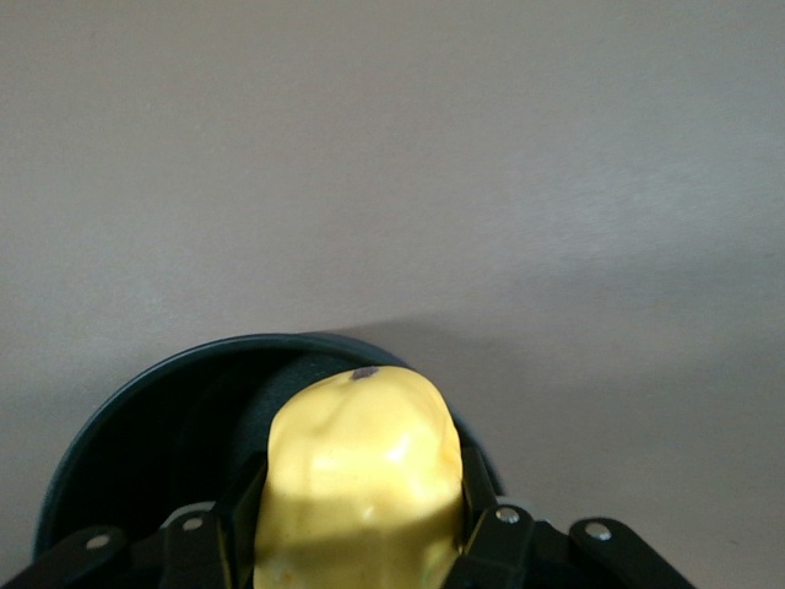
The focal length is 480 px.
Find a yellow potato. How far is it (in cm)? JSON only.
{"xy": [357, 474], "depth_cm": 12.1}
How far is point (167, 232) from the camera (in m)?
0.249
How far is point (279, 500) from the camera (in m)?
0.127
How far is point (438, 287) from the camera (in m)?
0.248
